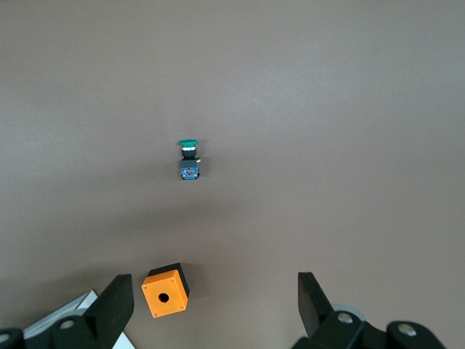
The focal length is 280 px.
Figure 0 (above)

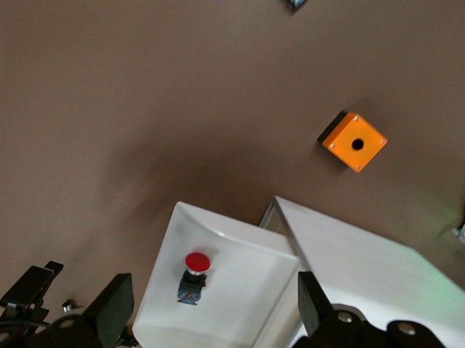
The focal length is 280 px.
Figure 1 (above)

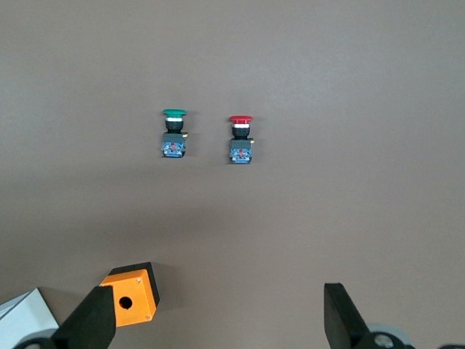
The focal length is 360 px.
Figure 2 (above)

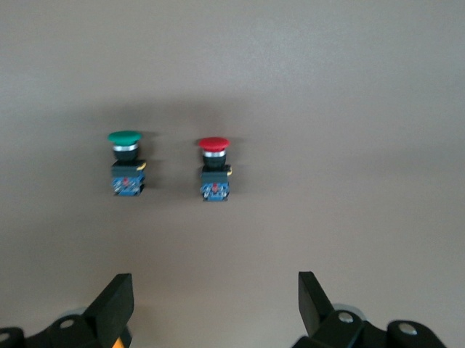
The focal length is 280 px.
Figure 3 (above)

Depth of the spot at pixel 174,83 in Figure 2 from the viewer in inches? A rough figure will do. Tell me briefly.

Its depth is about 23 inches.

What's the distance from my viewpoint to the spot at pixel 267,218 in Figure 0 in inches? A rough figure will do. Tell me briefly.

It's 24 inches away.

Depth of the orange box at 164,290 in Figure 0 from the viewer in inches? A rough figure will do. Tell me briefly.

Approximately 23 inches.

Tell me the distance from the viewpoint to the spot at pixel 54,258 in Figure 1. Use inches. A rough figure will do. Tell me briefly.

Looks like 24 inches.

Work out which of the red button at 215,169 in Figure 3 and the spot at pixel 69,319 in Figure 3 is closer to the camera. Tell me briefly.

That's the spot at pixel 69,319 in Figure 3.

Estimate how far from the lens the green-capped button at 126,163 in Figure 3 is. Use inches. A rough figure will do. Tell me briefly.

14 inches from the camera.

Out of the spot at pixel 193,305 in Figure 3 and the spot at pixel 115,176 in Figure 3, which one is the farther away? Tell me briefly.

The spot at pixel 193,305 in Figure 3 is deeper.

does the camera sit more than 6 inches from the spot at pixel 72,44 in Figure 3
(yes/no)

yes

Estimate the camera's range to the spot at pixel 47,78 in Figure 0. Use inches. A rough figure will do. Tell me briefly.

22 inches, roughly.

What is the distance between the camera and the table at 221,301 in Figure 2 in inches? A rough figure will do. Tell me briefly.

Depth: 26 inches.

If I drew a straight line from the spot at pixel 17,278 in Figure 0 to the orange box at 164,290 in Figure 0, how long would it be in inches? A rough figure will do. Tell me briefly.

Approximately 14 inches.

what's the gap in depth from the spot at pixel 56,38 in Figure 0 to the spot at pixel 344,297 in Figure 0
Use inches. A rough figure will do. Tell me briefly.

About 4 inches further away.

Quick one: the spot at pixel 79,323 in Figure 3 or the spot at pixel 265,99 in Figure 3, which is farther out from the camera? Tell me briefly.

The spot at pixel 265,99 in Figure 3 sits farther back.

